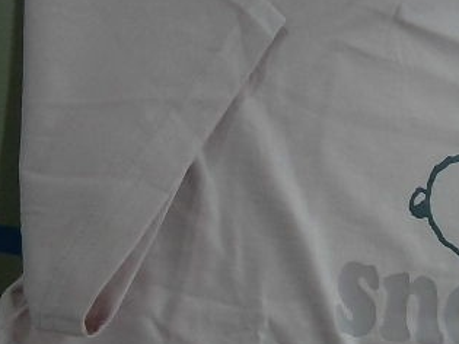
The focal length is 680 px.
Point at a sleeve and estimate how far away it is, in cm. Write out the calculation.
Position in the image: (144, 34)
Endpoints: (24, 91), (233, 97)
Apparent size = √((233 − 24)² + (97 − 91)²) = 209 px
Physical size ≈ 8.7 cm
Depth = focal length × physical size / apparent size = 680 × 8.7 / 209 = 28.3 cm
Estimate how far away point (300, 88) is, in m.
0.324
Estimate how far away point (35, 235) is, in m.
0.246
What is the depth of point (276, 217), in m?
0.308
